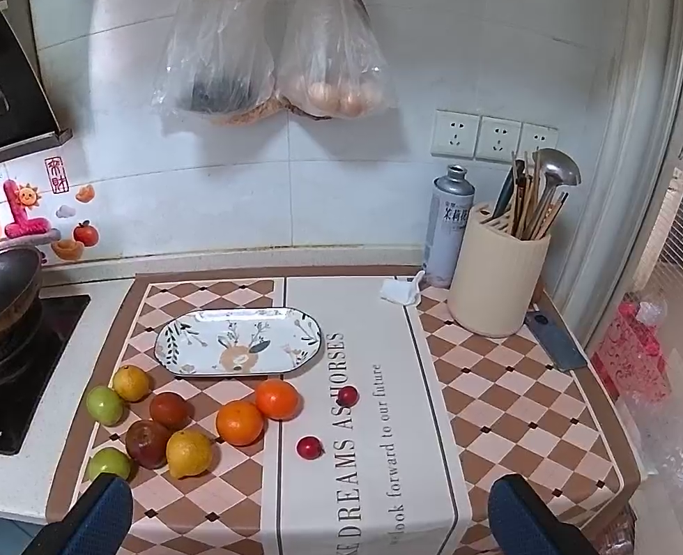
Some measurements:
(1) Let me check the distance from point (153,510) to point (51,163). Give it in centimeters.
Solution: 67.8 centimetres
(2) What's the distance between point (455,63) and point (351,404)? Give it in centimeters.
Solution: 60.7 centimetres
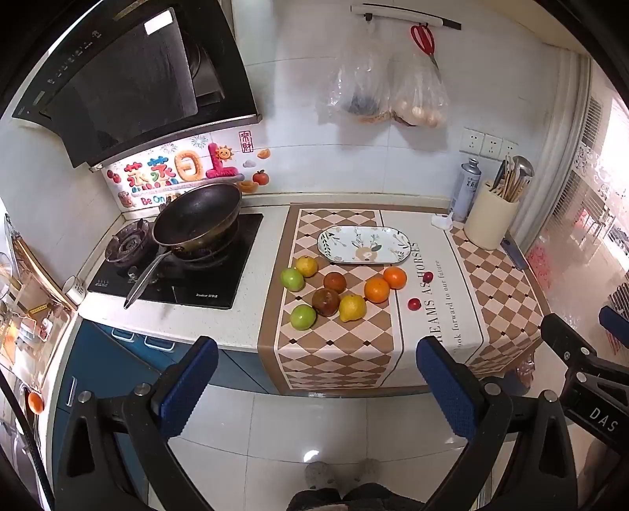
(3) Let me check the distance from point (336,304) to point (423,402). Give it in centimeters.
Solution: 95.6 centimetres
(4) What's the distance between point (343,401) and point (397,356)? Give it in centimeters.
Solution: 75.0 centimetres
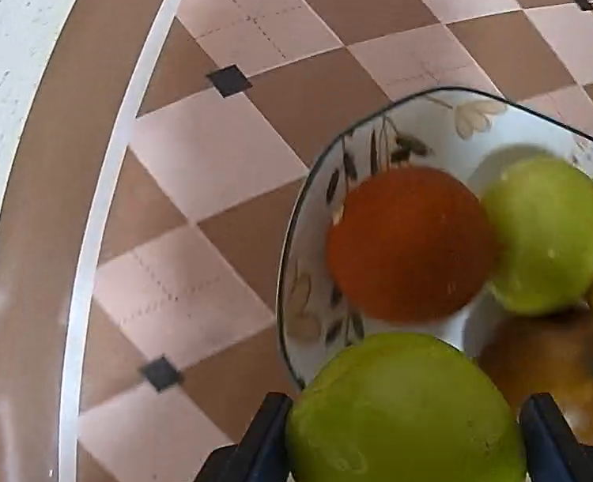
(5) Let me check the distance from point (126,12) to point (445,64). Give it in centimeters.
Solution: 14.6 centimetres
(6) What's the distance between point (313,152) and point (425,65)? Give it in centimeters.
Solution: 6.7 centimetres
